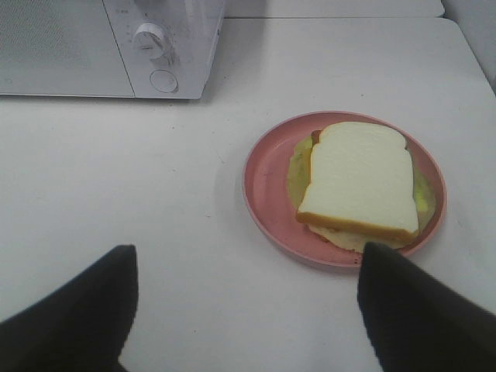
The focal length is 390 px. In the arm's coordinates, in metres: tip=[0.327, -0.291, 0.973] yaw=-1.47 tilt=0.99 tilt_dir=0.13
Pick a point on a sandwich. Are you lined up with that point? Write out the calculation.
Sandwich: at (357, 182)
Where the gripper would land if lowered vertically: below the picture
Error right in the picture ≈ 0.105 m
Error up in the picture ≈ 0.169 m
Picture right, in the arm's axes = (cos(yaw), sin(yaw)) = (cos(-1.47), sin(-1.47)) = (0.101, -0.995)
Picture up, in the arm's axes = (-sin(yaw), cos(yaw)) = (0.995, 0.101)
Move = error right × picture right + error up × picture up = 0.105 × (0.101, -0.995) + 0.169 × (0.995, 0.101) = (0.179, -0.087) m
New position = tip + move = (0.327, -0.291) + (0.179, -0.087) = (0.506, -0.378) m
Length of the move = √(0.179² + (-0.087)²) = 0.199 m
Lined up (within 0.02 m)? 0.199 ≥ 0.02, so no
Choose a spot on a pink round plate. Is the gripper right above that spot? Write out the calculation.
Pink round plate: at (259, 182)
Where the gripper would land if lowered vertically: below the picture
Error right in the picture ≈ 0.009 m
Error up in the picture ≈ 0.206 m
Picture right, in the arm's axes = (cos(yaw), sin(yaw)) = (cos(-1.47), sin(-1.47)) = (0.101, -0.995)
Picture up, in the arm's axes = (-sin(yaw), cos(yaw)) = (0.995, 0.101)
Move = error right × picture right + error up × picture up = 0.009 × (0.101, -0.995) + 0.206 × (0.995, 0.101) = (0.206, 0.012) m
New position = tip + move = (0.327, -0.291) + (0.206, 0.012) = (0.533, -0.279) m
Length of the move = √(0.206² + 0.012²) = 0.206 m
Lined up (within 0.02 m)? 0.206 ≥ 0.02, so no
